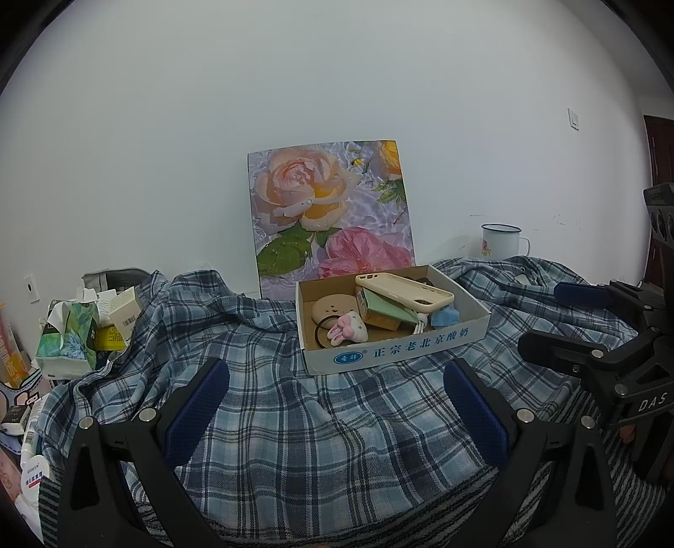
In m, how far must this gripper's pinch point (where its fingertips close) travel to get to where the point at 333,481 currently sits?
0.117

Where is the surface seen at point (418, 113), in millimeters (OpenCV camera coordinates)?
(192, -406, 494)

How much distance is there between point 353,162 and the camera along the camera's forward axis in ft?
1.506

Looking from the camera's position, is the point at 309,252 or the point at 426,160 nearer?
the point at 309,252

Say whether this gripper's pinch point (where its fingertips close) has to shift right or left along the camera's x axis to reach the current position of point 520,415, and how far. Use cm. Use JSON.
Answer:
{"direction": "right", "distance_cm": 5.7}

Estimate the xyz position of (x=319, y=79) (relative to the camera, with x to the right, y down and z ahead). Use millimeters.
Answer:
(-38, -442, 430)

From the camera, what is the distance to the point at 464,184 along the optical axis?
22.65 inches

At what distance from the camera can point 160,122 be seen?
38.2 cm

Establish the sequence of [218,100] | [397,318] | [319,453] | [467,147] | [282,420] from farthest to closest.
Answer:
[467,147] → [218,100] → [397,318] → [282,420] → [319,453]

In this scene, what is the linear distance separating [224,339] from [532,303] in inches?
18.54

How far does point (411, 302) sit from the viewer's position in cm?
31.0

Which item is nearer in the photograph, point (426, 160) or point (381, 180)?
point (381, 180)

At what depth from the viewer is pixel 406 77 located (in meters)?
0.458

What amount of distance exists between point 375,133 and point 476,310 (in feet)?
1.382

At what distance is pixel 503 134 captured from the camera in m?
0.546

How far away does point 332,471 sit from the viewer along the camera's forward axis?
16.4 centimetres

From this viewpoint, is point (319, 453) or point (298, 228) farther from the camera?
point (298, 228)

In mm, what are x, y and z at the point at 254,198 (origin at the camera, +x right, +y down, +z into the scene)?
(-154, -159, 446)

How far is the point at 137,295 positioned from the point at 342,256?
0.380 meters

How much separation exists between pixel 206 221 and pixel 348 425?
18.59 inches

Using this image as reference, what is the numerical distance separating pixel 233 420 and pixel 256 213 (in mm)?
356

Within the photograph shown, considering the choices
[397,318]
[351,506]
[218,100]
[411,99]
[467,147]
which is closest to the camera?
[351,506]

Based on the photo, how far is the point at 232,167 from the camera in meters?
0.459

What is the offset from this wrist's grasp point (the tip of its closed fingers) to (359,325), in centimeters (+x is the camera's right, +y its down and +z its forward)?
(2.9, 1.6, 19.1)

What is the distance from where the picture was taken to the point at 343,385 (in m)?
0.261

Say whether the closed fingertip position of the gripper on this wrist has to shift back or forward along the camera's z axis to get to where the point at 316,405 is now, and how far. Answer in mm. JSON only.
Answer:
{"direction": "forward", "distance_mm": 92}

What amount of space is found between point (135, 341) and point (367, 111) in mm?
624
